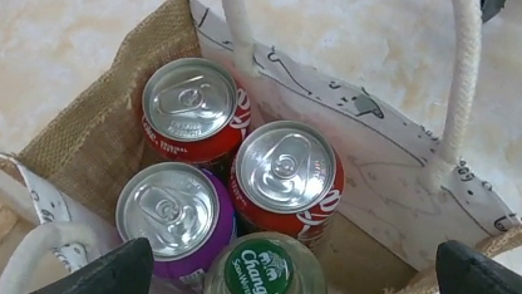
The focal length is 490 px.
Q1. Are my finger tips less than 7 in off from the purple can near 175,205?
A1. yep

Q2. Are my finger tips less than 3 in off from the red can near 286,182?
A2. nope

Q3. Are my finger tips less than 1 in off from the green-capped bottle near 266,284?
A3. nope

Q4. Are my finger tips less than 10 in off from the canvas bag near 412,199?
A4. yep

